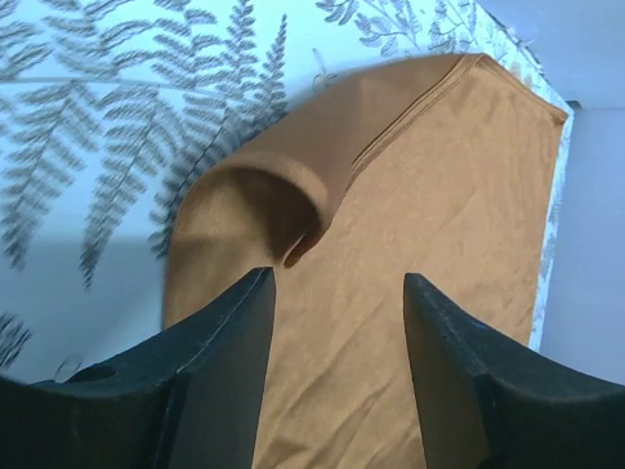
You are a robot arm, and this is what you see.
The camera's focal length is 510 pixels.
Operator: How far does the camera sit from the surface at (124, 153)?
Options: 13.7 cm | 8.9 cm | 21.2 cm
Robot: 13.7 cm
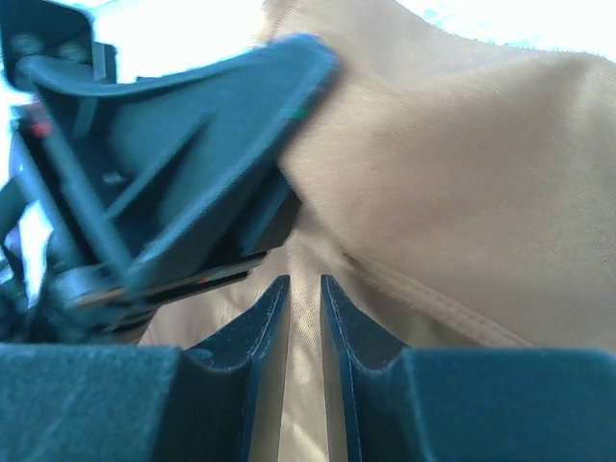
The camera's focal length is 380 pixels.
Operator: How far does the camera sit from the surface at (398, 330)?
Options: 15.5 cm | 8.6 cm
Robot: 15.5 cm
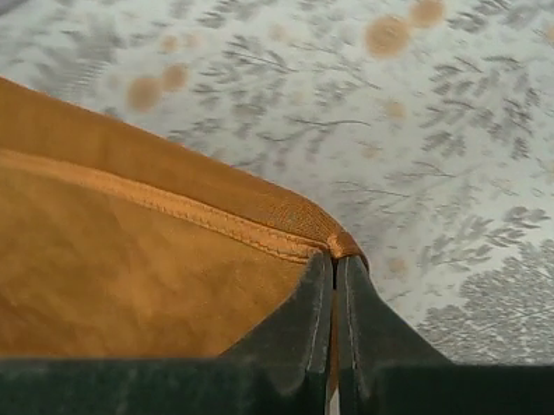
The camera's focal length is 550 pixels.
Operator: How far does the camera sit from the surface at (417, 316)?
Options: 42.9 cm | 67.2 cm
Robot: 42.9 cm
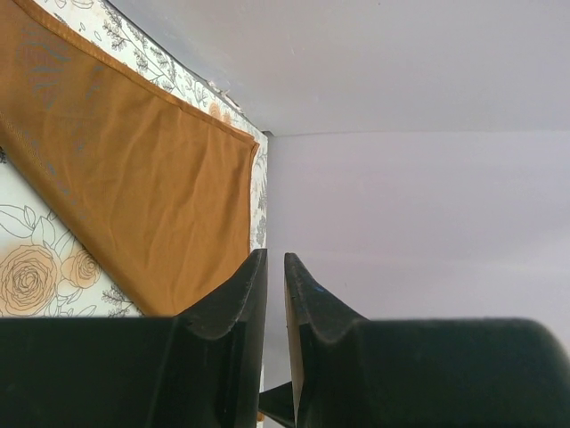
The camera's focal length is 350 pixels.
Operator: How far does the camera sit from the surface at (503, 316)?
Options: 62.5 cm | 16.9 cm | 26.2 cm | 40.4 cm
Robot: 62.5 cm
